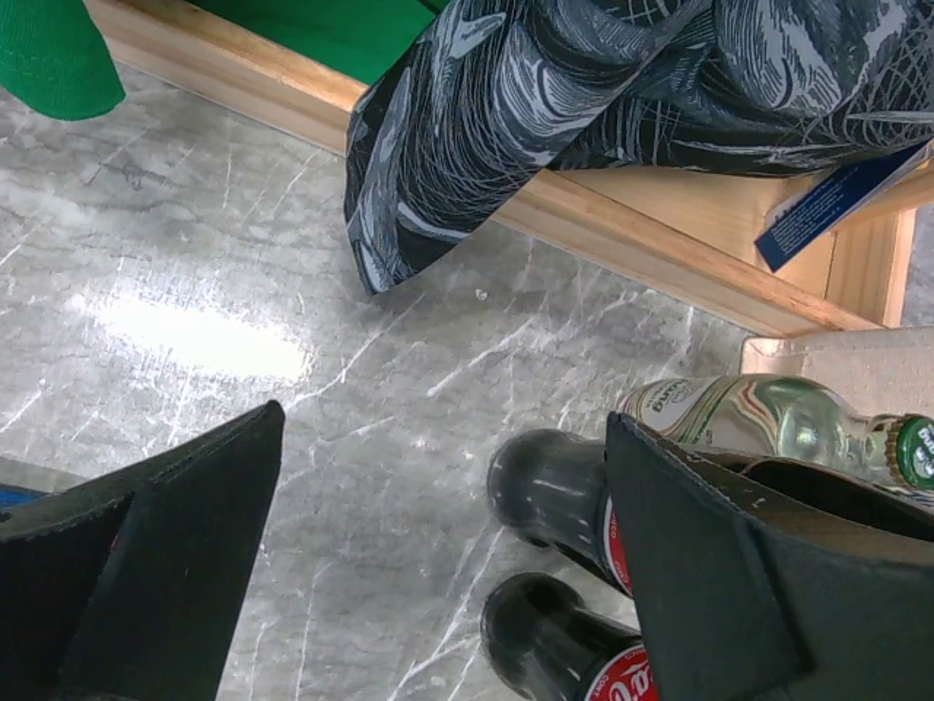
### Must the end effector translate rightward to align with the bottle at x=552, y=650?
yes

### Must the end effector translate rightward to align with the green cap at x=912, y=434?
yes

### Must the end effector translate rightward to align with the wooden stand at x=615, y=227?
yes

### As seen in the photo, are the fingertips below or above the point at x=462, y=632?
above

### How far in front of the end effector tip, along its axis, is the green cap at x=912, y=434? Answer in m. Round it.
0.03

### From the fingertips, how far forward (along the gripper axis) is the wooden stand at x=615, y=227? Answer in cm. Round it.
17

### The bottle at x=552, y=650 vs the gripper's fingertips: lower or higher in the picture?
lower

